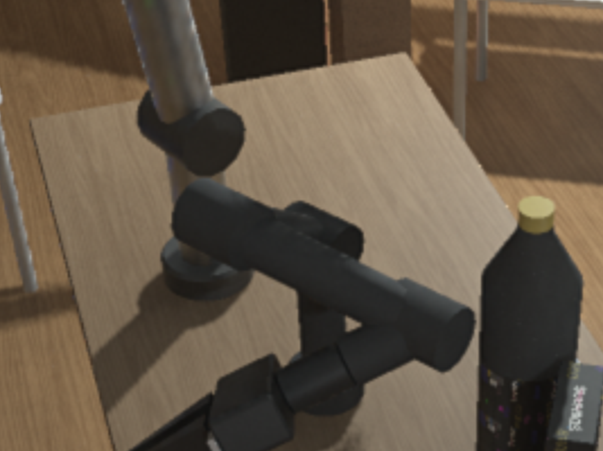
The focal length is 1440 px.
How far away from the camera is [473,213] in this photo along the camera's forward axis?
168.9cm

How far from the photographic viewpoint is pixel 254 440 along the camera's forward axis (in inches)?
45.42

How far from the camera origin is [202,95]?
4.779ft

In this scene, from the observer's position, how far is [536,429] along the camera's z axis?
4.170 feet

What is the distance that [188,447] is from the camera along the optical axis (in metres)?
1.18

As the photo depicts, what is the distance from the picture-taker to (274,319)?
155.7 centimetres
